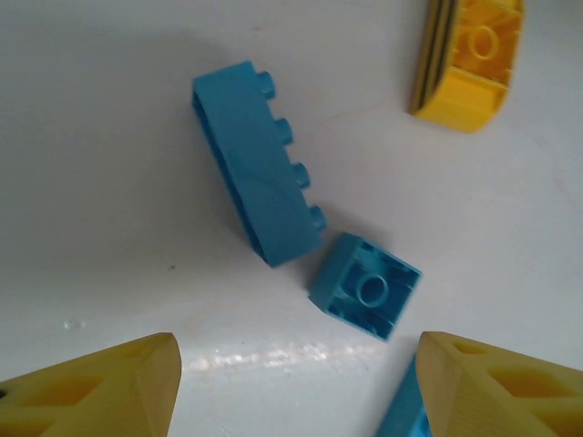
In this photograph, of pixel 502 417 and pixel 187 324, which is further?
pixel 187 324

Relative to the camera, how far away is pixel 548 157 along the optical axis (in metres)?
0.185

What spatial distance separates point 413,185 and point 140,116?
0.118 m

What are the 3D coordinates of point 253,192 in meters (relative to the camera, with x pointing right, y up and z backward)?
(-0.012, 0.008, -0.113)

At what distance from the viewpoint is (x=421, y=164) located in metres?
0.164

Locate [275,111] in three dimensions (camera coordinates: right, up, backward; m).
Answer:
(-0.007, 0.043, -0.144)

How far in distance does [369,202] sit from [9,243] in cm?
13.7

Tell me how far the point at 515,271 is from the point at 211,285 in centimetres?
15.4

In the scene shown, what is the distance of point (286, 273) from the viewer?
0.150 m

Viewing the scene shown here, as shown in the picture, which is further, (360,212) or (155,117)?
(360,212)

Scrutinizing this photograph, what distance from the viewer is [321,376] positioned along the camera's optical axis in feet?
0.520

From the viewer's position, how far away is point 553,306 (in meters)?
0.194

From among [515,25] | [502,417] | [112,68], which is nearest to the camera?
[502,417]

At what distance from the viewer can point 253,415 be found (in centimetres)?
15.1

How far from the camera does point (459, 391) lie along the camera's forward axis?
0.072m

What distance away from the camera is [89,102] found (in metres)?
0.125

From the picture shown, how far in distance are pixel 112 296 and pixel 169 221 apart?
35 millimetres
